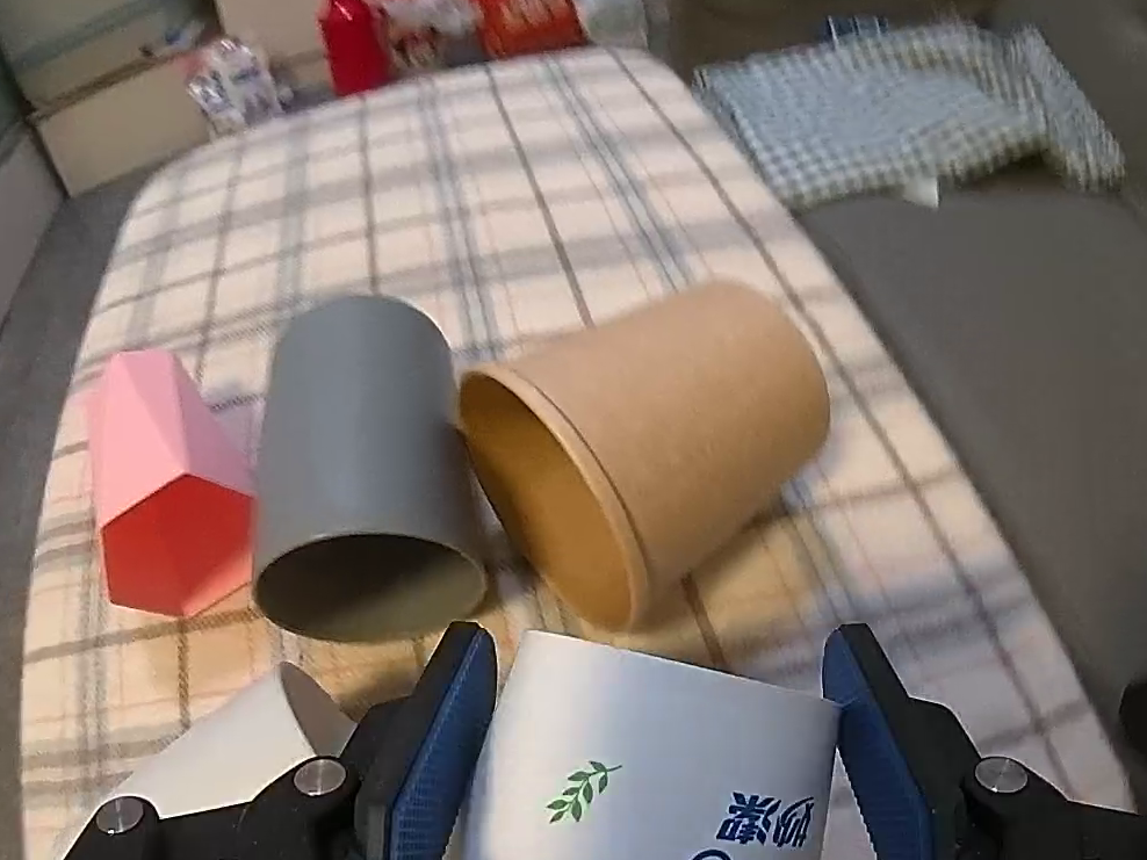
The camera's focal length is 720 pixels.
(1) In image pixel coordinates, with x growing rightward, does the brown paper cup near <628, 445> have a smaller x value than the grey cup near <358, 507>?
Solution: no
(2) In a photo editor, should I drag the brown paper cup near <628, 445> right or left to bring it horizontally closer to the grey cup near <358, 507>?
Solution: left
